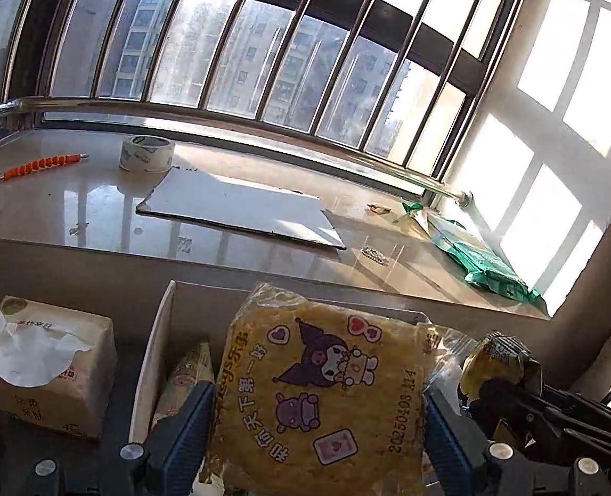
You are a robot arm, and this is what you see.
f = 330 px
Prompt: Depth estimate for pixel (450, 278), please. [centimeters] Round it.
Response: 52

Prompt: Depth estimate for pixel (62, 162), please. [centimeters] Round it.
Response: 43

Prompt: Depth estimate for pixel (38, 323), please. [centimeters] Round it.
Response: 21

